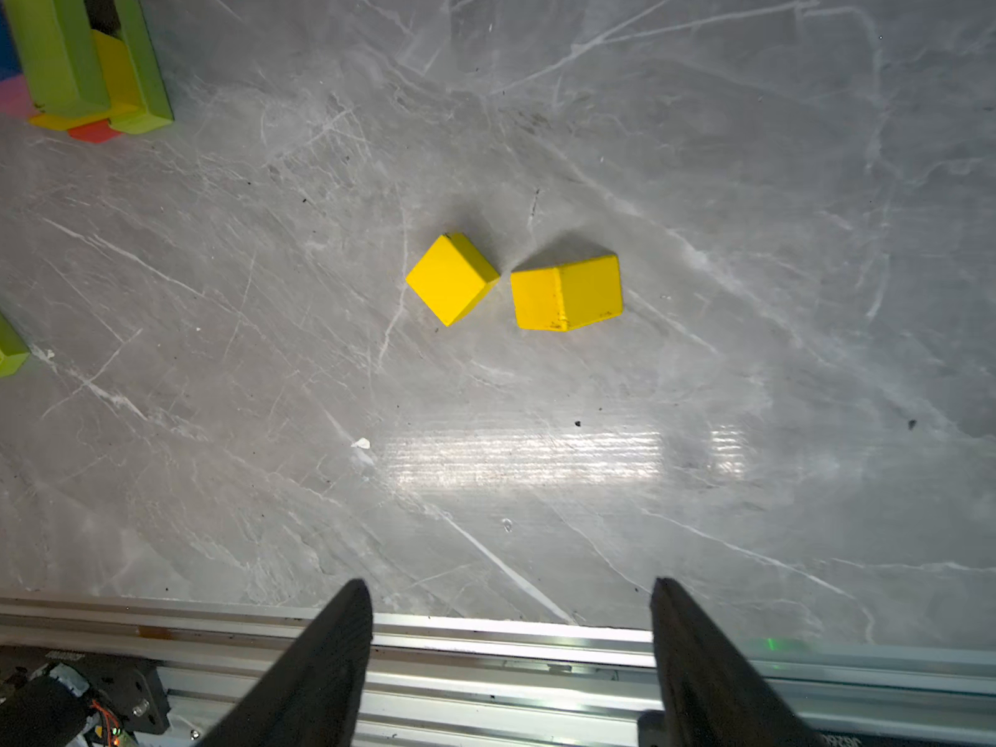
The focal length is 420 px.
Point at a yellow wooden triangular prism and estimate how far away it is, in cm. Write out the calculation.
Location: (566, 293)
Endpoints: (515, 306), (621, 286)
Size in pixels = √((621 − 515)² + (306 − 286)²) = 108 px
Physical size ≈ 5.4 cm
Depth = focal length × physical size / size in pixels = 420 × 5.4 / 108 = 21.0 cm
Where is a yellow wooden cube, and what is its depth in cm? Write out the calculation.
Location: (451, 277)
Endpoints: (427, 250), (476, 304)
Size in pixels = √((476 − 427)² + (304 − 250)²) = 73 px
Physical size ≈ 3.3 cm
Depth = focal length × physical size / size in pixels = 420 × 3.3 / 73 = 19.0 cm
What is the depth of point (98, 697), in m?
0.380
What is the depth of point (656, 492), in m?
0.233
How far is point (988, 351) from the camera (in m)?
0.185
